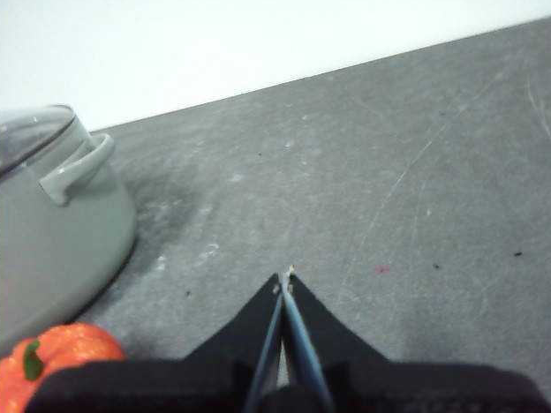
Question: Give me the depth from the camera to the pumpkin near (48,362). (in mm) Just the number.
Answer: 237

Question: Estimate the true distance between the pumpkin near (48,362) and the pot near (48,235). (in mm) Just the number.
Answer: 101

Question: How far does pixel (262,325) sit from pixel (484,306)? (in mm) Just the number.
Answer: 199

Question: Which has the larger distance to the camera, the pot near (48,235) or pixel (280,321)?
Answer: pot near (48,235)

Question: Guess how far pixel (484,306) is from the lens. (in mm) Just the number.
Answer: 240

